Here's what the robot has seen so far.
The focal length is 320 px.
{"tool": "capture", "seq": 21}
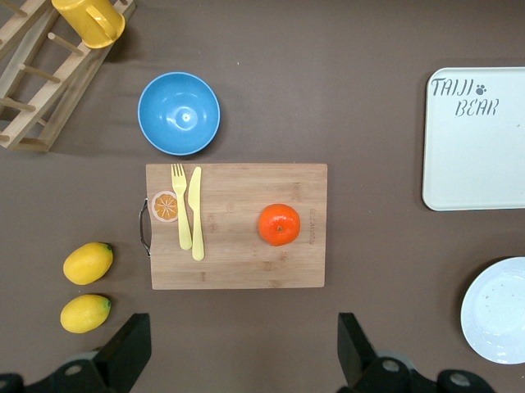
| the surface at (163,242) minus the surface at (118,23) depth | 0.104m |
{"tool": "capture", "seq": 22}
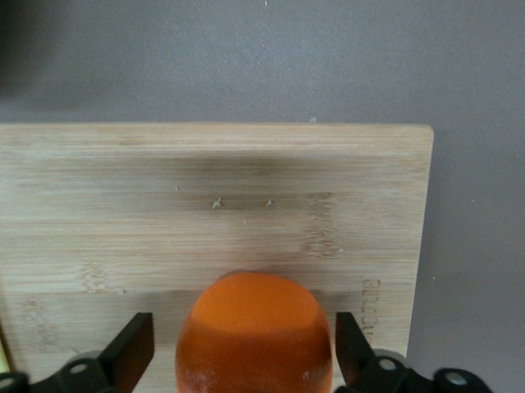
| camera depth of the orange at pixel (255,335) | 0.128m |
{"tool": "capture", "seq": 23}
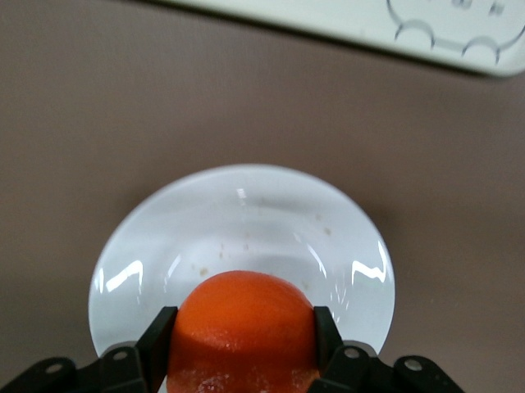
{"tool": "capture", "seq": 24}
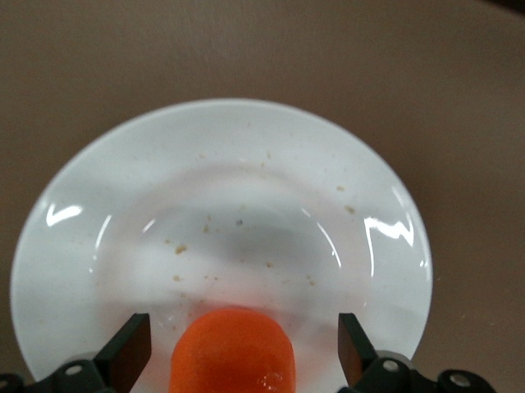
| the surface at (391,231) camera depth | 0.174m |
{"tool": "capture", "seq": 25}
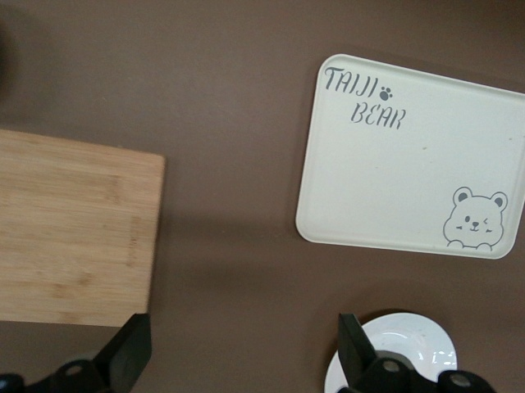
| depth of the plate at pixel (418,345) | 0.518m |
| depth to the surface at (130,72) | 0.402m |
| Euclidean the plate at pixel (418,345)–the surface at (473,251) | 0.179m |
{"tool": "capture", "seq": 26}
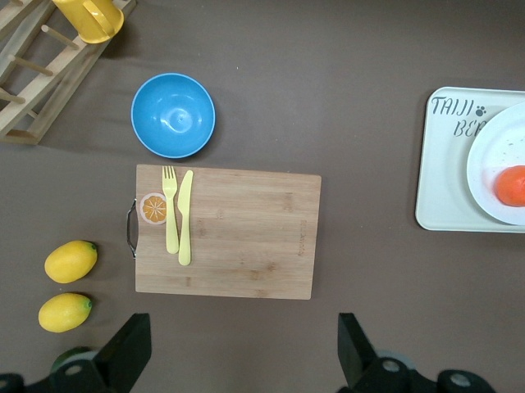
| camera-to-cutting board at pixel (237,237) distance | 0.585m |
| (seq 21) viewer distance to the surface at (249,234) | 0.597m |
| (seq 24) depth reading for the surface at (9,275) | 0.191m |
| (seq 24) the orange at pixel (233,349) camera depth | 0.159m |
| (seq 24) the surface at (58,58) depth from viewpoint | 0.163m |
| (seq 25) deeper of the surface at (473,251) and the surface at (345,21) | the surface at (473,251) |
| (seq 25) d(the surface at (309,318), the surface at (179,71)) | 0.402m |
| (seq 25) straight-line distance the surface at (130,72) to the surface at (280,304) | 0.382m |
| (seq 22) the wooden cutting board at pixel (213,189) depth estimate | 0.161m |
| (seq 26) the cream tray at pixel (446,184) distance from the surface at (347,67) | 0.290m |
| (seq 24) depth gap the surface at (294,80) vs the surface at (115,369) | 0.063m |
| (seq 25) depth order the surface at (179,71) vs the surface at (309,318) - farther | the surface at (309,318) |
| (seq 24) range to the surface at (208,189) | 0.181m |
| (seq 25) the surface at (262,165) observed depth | 0.447m |
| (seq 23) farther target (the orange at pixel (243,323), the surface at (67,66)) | the surface at (67,66) |
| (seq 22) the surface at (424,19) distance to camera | 0.160m |
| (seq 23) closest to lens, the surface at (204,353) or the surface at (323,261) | the surface at (204,353) |
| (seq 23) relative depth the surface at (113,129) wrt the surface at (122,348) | 0.110m |
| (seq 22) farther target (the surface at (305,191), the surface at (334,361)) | the surface at (334,361) |
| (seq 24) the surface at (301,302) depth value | 0.209m |
